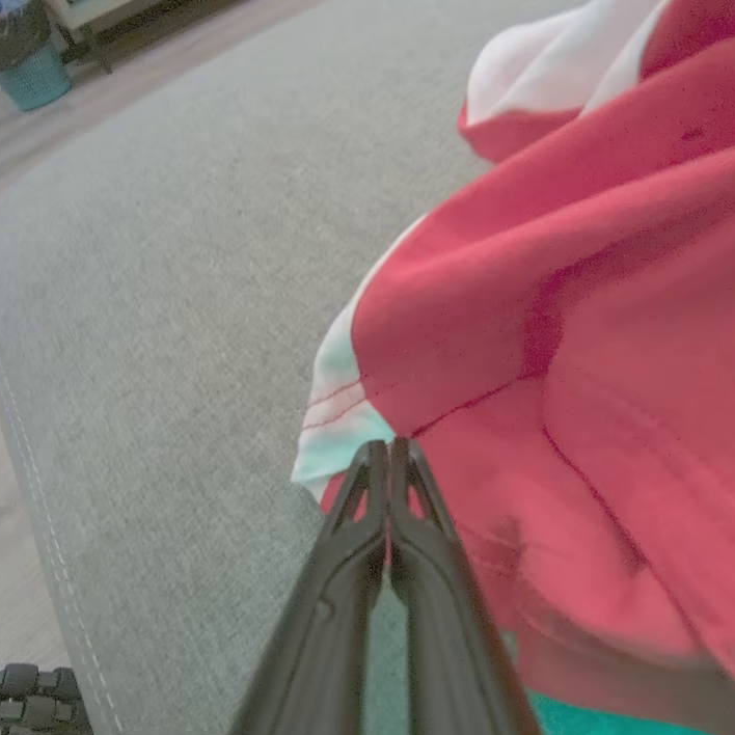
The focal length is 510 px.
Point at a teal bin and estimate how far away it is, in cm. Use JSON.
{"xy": [34, 81], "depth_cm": 150.1}
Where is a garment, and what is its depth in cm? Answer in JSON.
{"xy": [695, 338], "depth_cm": 8.8}
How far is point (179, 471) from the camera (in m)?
0.16
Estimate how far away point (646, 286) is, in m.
0.09
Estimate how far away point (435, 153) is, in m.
0.20
